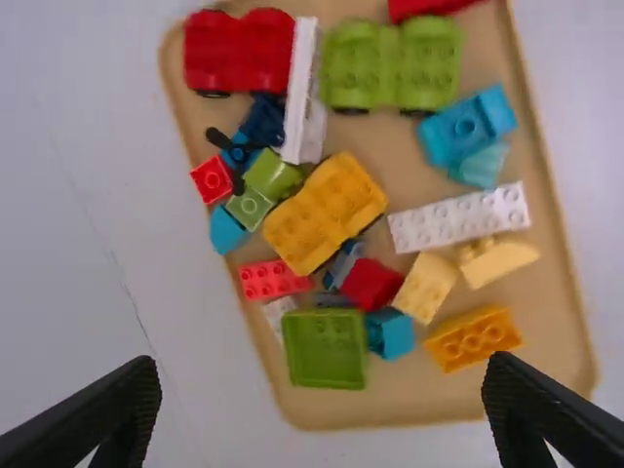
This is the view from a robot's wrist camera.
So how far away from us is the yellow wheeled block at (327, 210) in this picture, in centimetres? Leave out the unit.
29.6
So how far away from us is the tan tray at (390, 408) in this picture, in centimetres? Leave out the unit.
34.0
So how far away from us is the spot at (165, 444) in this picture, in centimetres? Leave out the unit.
44.1
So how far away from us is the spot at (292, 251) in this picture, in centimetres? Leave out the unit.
30.8
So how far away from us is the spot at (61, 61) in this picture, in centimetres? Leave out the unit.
37.4
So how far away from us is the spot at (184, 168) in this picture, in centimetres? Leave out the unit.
35.6
